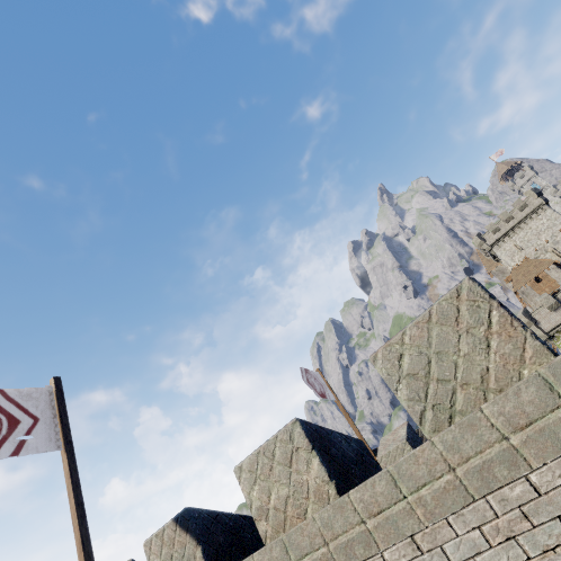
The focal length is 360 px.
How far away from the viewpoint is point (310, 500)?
4.16m

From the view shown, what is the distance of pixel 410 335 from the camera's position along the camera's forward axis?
3.83 meters

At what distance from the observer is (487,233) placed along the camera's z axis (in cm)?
6296

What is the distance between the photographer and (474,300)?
11.6 ft

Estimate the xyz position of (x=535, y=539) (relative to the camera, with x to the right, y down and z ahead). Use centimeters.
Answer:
(191, 195, 278)

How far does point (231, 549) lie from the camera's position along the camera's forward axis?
5320 millimetres

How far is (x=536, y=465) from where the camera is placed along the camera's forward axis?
9.32 ft

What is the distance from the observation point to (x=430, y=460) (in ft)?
10.7

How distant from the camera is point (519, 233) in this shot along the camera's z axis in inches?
2389

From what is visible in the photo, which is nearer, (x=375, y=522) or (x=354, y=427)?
(x=375, y=522)

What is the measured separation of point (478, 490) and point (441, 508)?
14.4 inches

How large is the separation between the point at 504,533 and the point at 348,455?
1.97 meters

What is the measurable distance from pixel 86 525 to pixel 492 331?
279 inches

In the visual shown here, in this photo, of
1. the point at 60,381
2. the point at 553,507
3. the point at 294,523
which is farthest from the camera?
the point at 60,381

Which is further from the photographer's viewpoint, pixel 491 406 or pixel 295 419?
pixel 295 419

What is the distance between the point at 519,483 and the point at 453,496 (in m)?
0.52

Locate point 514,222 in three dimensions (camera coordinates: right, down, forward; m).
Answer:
(38.00, -9.32, 60.99)

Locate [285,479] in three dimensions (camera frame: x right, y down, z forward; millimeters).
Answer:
(54, 2458, 4402)

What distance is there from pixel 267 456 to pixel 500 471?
8.71ft

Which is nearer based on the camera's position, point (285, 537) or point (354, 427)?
point (285, 537)

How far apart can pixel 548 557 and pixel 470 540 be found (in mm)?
510

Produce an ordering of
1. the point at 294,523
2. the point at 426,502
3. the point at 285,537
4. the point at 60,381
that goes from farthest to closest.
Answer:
the point at 60,381
the point at 294,523
the point at 285,537
the point at 426,502

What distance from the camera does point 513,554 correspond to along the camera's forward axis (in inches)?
112
